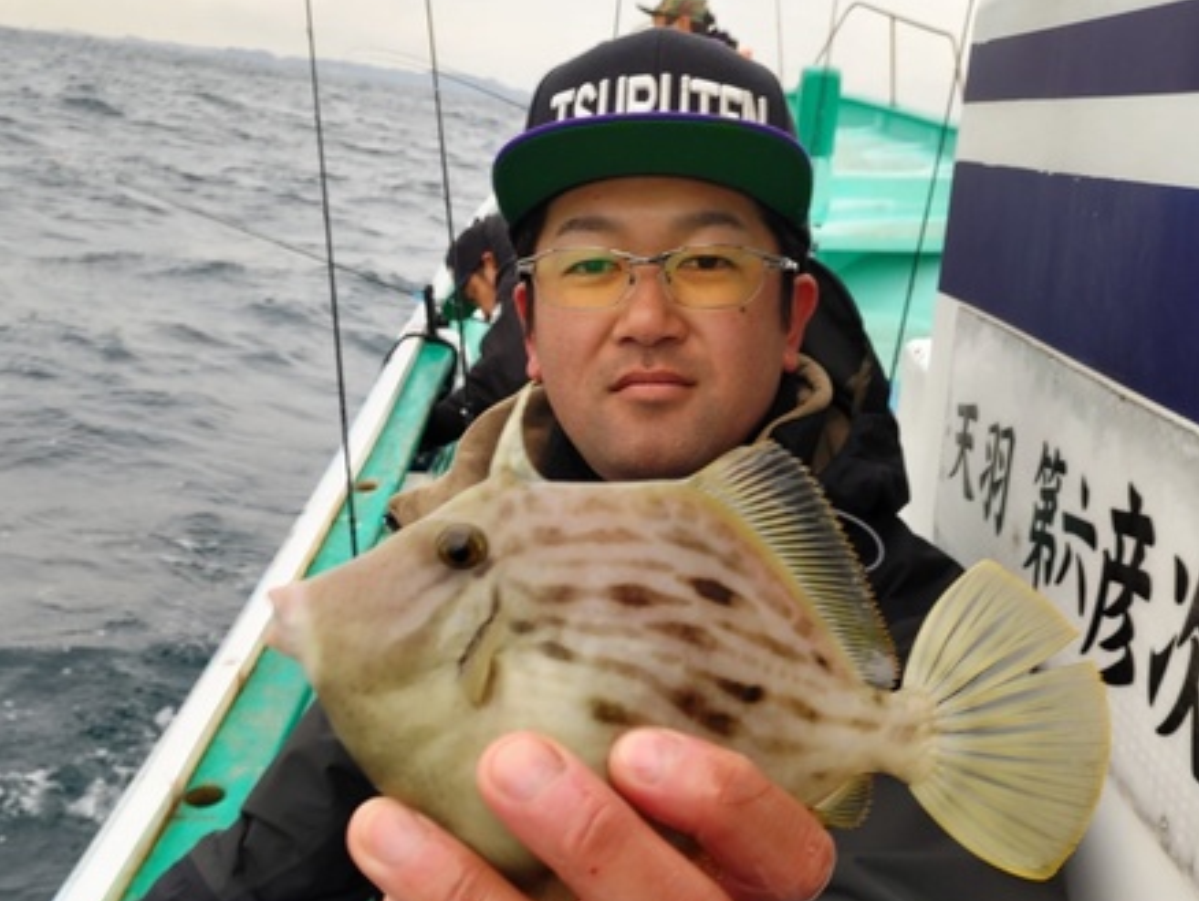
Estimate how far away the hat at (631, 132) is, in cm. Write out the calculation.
Endpoints: (491, 168), (812, 168)
Real size: about 19.3 cm
Size in the image = 812 - 491 = 321 px
Focal length: about 1310 px
Distance from the camera = focal length * real size / size in the image = 1310 * 19.3 / 321 = 78.8 cm
